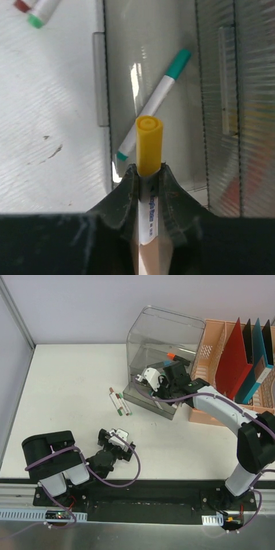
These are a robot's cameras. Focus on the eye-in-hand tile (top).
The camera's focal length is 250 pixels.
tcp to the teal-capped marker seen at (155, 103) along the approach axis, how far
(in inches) 3.7 in from the fingertips.
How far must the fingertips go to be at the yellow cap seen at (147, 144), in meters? Looks like 0.041 m.
